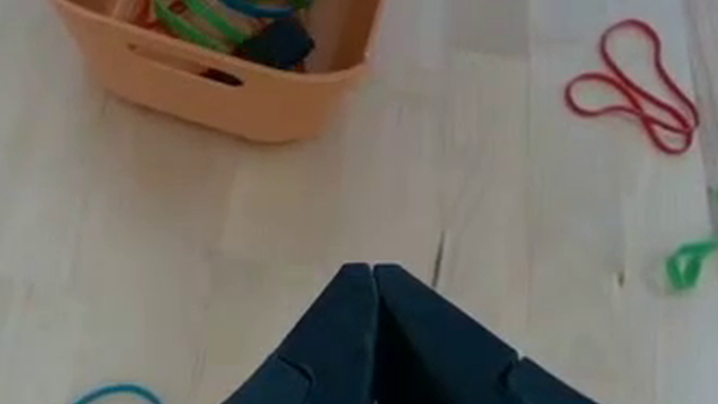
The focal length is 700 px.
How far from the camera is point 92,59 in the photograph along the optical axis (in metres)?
0.282

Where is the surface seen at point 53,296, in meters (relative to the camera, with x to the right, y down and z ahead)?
(-0.126, 0.039, 0.277)

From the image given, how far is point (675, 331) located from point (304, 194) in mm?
179

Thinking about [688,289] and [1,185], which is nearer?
[1,185]

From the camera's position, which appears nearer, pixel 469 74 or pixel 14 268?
pixel 14 268

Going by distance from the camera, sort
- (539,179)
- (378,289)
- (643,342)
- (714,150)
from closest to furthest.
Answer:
(378,289) < (643,342) < (539,179) < (714,150)

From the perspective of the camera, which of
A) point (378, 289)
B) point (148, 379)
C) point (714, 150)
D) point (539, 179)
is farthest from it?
point (714, 150)

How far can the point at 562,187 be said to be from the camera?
35.3 centimetres

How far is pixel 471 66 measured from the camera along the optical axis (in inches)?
14.62

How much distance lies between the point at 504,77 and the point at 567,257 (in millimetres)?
99

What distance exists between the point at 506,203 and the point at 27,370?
0.733 ft

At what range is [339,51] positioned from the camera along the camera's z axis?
0.349 metres

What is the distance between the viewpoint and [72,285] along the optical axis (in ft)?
0.922

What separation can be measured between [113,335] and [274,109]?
0.367 ft

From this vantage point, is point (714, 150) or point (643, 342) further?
point (714, 150)

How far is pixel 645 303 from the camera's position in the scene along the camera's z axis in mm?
338

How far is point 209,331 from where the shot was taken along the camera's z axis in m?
0.287

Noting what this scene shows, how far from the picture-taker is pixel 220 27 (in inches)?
13.27

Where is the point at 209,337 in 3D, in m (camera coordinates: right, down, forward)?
(-0.062, 0.055, 0.286)

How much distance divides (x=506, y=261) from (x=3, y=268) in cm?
21.9

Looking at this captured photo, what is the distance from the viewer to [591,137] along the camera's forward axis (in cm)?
37.0

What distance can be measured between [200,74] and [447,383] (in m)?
0.223

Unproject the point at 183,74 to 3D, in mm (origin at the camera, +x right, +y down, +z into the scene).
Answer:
(-70, -50, 271)
